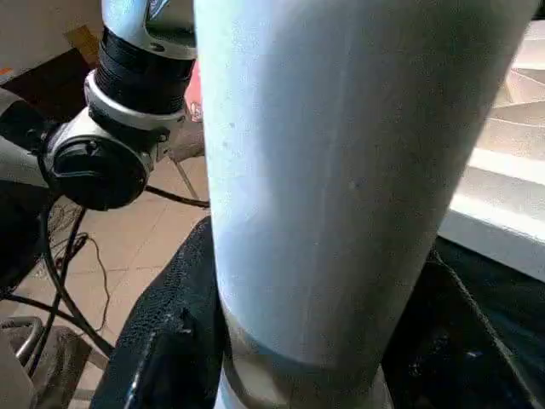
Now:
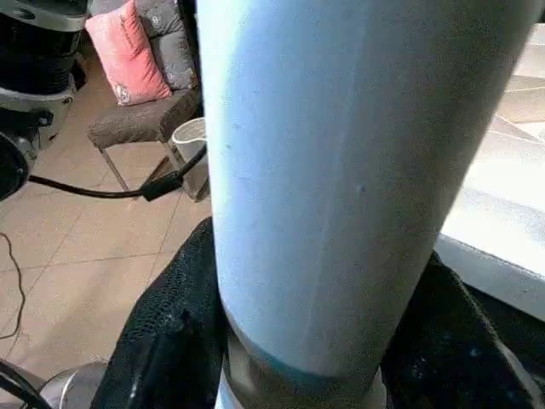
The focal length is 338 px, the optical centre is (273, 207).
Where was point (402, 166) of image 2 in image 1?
on the gripper
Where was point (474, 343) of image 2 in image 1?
on the gripper
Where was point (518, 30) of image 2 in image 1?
on the gripper
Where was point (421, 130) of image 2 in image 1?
on the gripper
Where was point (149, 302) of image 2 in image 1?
on the gripper
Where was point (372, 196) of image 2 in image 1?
moved
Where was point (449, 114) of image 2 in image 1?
on the gripper
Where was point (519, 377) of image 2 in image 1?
on the gripper
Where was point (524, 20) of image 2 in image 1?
on the gripper
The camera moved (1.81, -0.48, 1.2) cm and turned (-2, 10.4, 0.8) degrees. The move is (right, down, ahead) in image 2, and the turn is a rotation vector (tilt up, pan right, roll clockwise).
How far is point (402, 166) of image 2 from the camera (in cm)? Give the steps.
Match in image 1: it moves with the camera, so can't triangulate
Depth ≈ 4.5 cm
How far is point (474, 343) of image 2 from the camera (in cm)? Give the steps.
Match in image 1: it moves with the camera, so can't triangulate
Depth ≈ 6.0 cm
